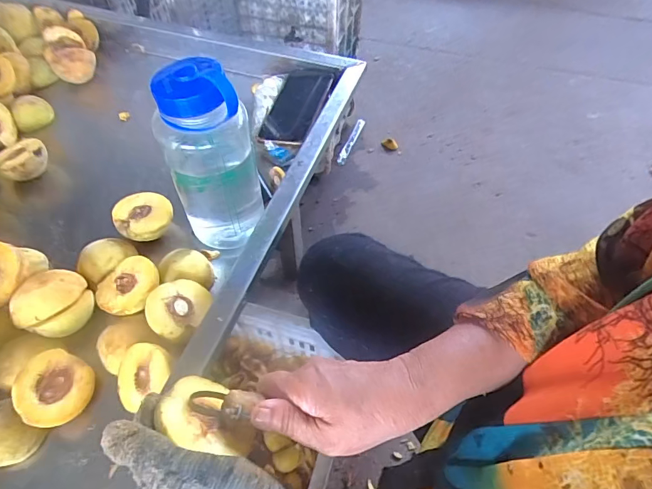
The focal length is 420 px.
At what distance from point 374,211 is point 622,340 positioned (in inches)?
32.80

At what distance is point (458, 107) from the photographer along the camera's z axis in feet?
4.166

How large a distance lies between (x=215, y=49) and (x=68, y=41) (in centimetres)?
25.1

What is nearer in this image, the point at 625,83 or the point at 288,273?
the point at 288,273

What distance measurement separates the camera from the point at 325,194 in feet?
3.557

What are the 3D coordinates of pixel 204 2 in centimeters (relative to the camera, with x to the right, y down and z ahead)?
(-28.3, -56.6, 97.0)

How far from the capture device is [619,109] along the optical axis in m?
1.273

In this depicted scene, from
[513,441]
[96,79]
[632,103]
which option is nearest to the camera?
[513,441]

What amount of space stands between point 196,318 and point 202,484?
218 millimetres

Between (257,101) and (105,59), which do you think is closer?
(257,101)

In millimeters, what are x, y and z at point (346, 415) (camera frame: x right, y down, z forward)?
(13, 109, 263)

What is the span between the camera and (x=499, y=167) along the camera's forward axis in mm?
1139

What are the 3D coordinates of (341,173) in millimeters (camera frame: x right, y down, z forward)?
(42, -192, 1131)

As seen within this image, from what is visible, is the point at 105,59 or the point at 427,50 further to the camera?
the point at 427,50

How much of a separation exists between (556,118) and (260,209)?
3.637 ft

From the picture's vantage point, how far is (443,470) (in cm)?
29.3

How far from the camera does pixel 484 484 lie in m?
0.268

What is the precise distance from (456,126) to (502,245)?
1.413 feet

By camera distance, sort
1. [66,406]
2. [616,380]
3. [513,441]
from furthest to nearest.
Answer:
[66,406], [513,441], [616,380]

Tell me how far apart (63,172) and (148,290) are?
0.315 metres

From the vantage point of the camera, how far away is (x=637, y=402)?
203 millimetres

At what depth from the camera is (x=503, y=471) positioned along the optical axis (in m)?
0.254

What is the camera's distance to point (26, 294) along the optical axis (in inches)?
16.31
